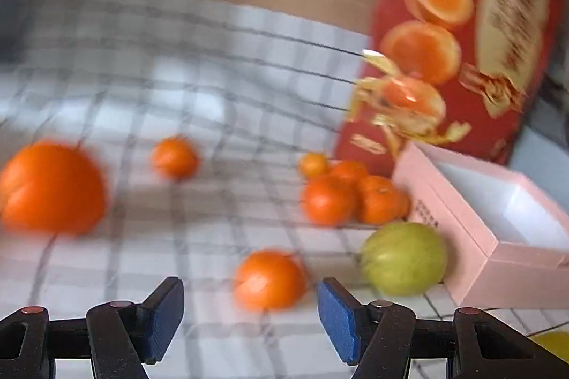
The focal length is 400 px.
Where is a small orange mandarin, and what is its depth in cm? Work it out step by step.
Location: (269, 279)
Edge pixels: (233, 281), (308, 281)
Size in pixels = 308 - 233 = 75 px
Actual size ≈ 4.7 cm
Distance from the camera = focal length × actual size / size in pixels = 400 × 4.7 / 75 = 25.1 cm
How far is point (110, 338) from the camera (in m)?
0.080
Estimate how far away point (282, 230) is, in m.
0.335
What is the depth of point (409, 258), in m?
0.258
